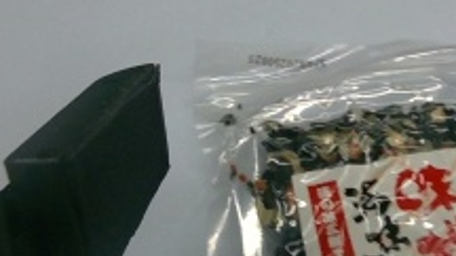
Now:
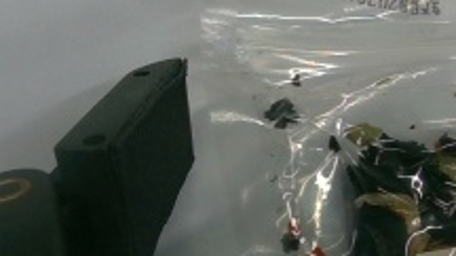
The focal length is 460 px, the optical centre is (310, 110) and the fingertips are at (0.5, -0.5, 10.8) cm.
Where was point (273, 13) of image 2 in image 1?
[228, 78]
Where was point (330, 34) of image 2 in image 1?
[258, 83]
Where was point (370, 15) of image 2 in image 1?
[279, 71]
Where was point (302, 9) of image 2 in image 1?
[242, 74]
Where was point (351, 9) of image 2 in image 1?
[270, 70]
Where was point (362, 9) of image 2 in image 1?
[276, 69]
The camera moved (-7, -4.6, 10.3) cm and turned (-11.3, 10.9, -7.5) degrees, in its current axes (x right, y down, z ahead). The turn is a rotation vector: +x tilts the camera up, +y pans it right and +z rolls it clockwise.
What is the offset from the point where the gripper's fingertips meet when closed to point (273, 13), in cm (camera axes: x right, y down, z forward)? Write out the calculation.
In image 1: (228, 78)
Lens distortion: small
Corrected for the turn = (228, 78) rotated by (11.3, -10.9, 7.5) degrees = (140, -38)
Shift in x = 140 - 273 = -133 px
Pixels from centre = 140 - 310 = -170 px
Depth = (focal length * move right - pixels from centre * move ahead) / shift = (460 * (-7) - (-170) * 10.3) / (-133) = (-3220 - (-1751)) / (-133) = -1469 / (-133) = 11.0 cm
Right of the camera = (x - centre x) * depth / focal length = (273 - 310) * 11.0 / 460 = -0.9 cm
Down from the camera = (y - centre y) * depth / focal length = (13 - 110) * 11.0 / 460 = -2.3 cm
Offset = (right, down, depth) - fingertips = (-0.9, -2.3, 11.0) - (0.5, -0.5, 10.8) = (-1.4, -1.8, 0.2) cm
Is that point where the fingertips would close? maybe
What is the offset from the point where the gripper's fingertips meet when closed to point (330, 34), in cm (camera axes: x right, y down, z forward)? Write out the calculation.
In image 1: (258, 83)
Lens distortion: small
Corrected for the turn = (258, 83) rotated by (11.3, -10.9, 7.5) degrees = (173, -27)
Shift in x = 173 - 330 = -157 px
Pixels from centre = 173 - 310 = -137 px
Depth = (focal length * move right - pixels from centre * move ahead) / shift = (460 * (-7) - (-137) * 10.3) / (-157) = (-3220 - (-1411.1)) / (-157) = -1808.9 / (-157) = 11.5 cm
Right of the camera = (x - centre x) * depth / focal length = (330 - 310) * 11.5 / 460 = 0.5 cm
Down from the camera = (y - centre y) * depth / focal length = (34 - 110) * 11.5 / 460 = -1.9 cm
Offset = (right, down, depth) - fingertips = (0.5, -1.9, 11.5) - (0.5, -0.5, 10.8) = (0.0, -1.4, 0.7) cm
Is that point where the fingertips would close? maybe
